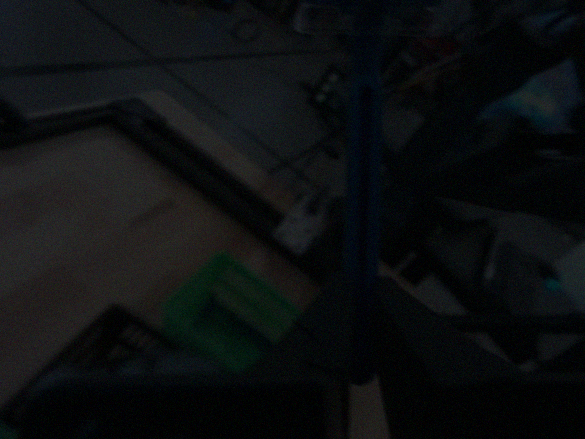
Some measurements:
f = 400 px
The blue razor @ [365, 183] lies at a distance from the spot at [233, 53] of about 370 centimetres.
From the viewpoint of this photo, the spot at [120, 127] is 58 centimetres away.
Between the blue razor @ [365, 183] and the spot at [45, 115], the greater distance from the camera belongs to the spot at [45, 115].
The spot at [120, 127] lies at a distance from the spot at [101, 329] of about 35 centimetres.
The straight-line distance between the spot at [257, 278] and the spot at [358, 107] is 35 centimetres.
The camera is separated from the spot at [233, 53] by 347 centimetres.
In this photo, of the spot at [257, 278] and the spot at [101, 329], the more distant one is the spot at [257, 278].
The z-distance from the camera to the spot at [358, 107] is 10 centimetres.
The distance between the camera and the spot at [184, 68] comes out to 271 centimetres.
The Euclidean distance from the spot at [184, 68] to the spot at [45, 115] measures 242 centimetres.
